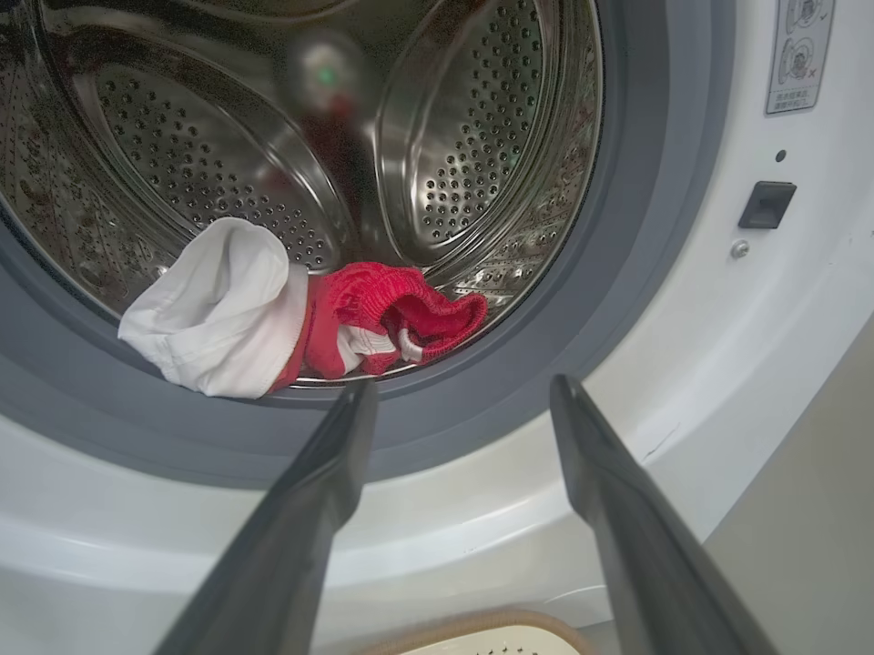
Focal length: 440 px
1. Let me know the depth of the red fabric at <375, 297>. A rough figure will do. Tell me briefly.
Roughly 253 mm from the viewpoint.
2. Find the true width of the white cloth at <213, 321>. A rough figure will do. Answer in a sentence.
That'd be about 96 mm.
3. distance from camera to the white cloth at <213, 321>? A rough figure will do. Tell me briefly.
244 mm.
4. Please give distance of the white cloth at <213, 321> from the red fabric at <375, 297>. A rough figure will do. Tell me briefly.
90 mm
